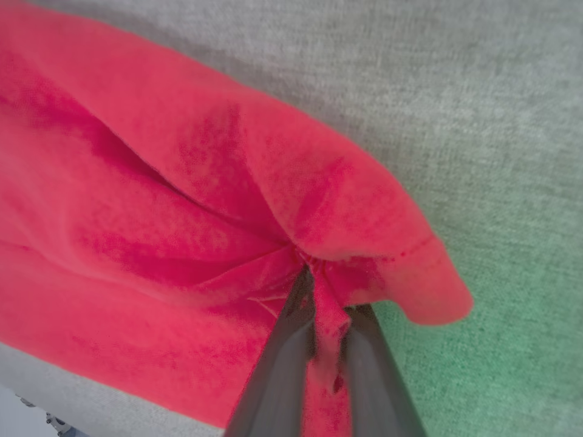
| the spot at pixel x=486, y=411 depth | 8.6 cm |
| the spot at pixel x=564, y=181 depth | 6.7 cm |
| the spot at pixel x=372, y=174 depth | 6.8 cm |
